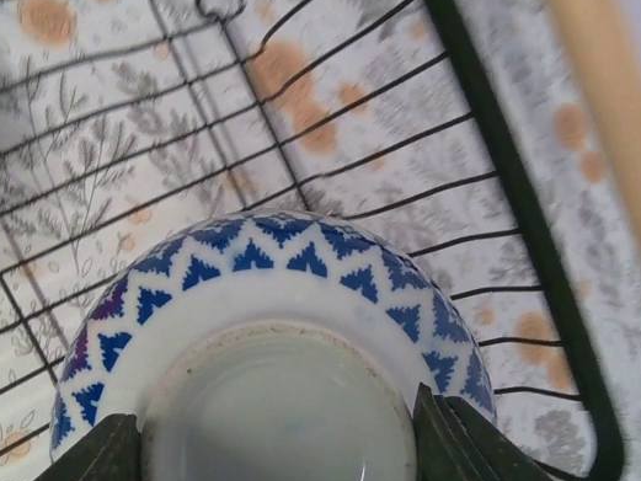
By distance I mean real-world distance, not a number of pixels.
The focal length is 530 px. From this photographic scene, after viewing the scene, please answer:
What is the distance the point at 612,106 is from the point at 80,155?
249 millimetres

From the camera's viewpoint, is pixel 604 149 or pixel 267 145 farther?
pixel 267 145

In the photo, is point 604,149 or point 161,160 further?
point 161,160

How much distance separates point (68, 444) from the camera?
10.3cm

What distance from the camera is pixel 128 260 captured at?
291 mm

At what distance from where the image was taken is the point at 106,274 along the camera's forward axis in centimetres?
28.4

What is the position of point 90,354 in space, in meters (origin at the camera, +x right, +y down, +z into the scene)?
(-0.048, 0.024, 0.105)

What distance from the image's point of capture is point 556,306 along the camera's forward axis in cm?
23.0

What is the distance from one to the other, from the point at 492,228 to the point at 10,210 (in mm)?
334

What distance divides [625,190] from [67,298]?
258 mm

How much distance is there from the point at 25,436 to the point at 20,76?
0.193 m

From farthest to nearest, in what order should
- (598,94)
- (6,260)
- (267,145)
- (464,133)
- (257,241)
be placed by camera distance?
(464,133) > (267,145) > (6,260) > (598,94) > (257,241)

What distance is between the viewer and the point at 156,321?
0.103 metres

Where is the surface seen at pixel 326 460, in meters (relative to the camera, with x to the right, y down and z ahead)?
(0.001, 0.038, 0.092)

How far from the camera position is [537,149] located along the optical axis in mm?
450

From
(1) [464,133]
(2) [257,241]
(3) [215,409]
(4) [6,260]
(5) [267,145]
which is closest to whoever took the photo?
(3) [215,409]

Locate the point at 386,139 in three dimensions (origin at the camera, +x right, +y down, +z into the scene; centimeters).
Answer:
(4.5, -7.1, 38.2)

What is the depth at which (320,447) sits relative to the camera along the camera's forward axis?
0.092m

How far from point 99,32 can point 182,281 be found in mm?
247

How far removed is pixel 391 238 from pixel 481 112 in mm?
166

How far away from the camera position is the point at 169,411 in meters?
0.088

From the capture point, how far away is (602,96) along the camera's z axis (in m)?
0.181
